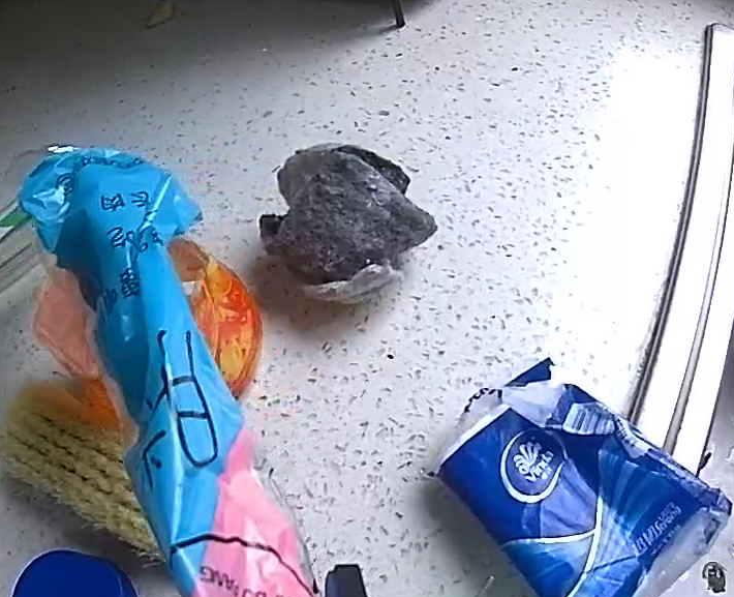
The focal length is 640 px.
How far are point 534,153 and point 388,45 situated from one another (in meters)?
0.091

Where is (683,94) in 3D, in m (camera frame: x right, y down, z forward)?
(0.145, -0.098, 0.252)

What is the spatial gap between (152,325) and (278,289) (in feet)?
0.417

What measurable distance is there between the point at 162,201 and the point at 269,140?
14.8 centimetres

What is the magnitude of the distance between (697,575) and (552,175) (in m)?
0.261

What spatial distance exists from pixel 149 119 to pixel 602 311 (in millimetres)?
216

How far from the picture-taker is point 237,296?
0.649 feet

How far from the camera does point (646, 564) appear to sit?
0.144 m

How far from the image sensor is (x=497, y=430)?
176 millimetres

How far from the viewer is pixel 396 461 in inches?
7.58

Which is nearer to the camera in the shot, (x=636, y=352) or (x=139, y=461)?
(x=139, y=461)

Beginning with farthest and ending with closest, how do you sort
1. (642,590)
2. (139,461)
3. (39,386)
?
(39,386) > (642,590) > (139,461)

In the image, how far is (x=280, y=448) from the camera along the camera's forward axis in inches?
7.82

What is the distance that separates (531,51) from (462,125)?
6.0 cm

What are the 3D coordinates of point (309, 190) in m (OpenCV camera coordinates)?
(-0.018, -0.035, 0.202)

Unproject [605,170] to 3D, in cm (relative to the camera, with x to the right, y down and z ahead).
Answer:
(9.5, -5.4, 23.6)

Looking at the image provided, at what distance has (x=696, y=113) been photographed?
246 millimetres

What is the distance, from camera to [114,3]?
1.106 feet

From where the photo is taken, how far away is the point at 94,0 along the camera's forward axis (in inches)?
13.50

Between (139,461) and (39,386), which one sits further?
(39,386)

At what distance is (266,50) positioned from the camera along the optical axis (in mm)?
293

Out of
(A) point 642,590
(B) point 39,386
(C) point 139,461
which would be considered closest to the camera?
(C) point 139,461
